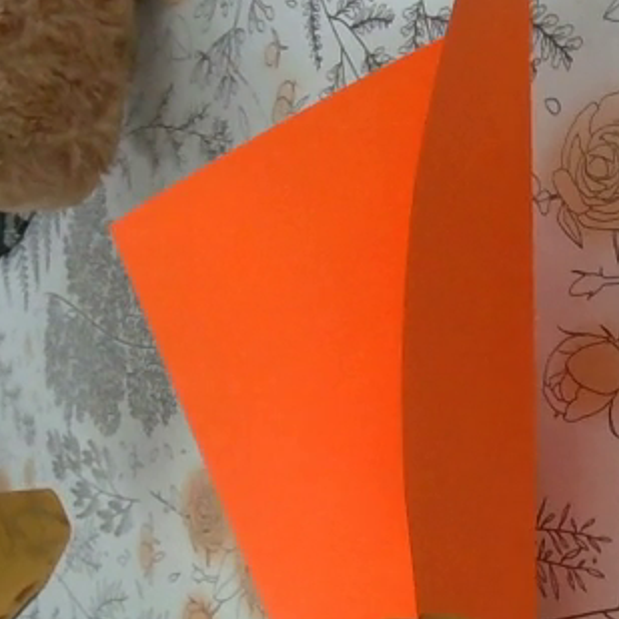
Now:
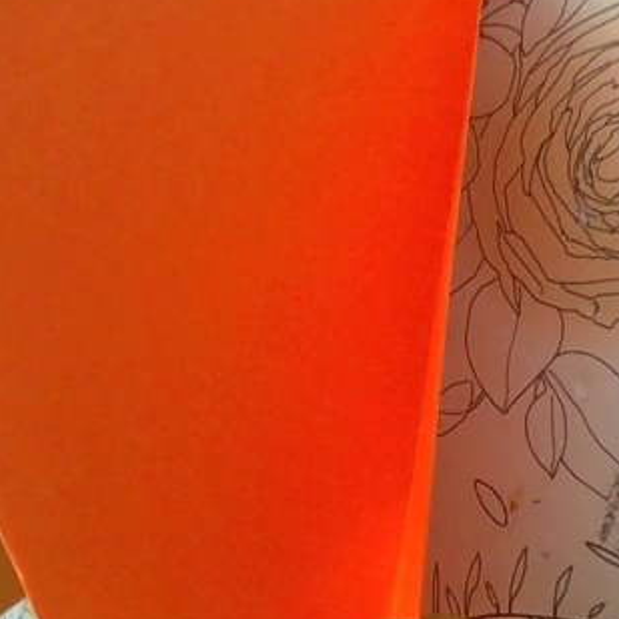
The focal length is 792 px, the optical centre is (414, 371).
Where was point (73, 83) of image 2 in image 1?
[422, 117]
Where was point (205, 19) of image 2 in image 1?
[516, 65]
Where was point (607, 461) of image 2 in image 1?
out of view
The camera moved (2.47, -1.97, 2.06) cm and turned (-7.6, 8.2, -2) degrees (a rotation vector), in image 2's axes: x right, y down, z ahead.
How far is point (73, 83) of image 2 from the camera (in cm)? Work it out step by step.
In image 1: (422, 117)
Lens distortion: small
Corrected for the turn = (422, 117) rotated by (7.6, -8.2, 2) degrees = (317, -9)
Shift in x = 317 - 73 = 244 px
Pixels from centre = 317 - 414 = -97 px
Depth = (focal length · move right - pixels from centre · move ahead) / shift = (792 · 2.47 - (-97) · 2.06) / 244 = (1956.24 - (-199.82)) / 244 = 2156.06 / 244 = 8.8 cm
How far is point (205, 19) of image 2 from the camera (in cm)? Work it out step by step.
In image 1: (516, 65)
Lens distortion: small
Corrected for the turn = (516, 65) rotated by (7.6, -8.2, 2) degrees = (418, -57)
Shift in x = 418 - 205 = 213 px
Pixels from centre = 418 - 414 = 4 px
Depth = (focal length · move right - pixels from centre · move ahead) / shift = (792 · 2.47 - 4 · 2.06) / 213 = (1956.24 - 8.24) / 213 = 1948 / 213 = 9.1 cm
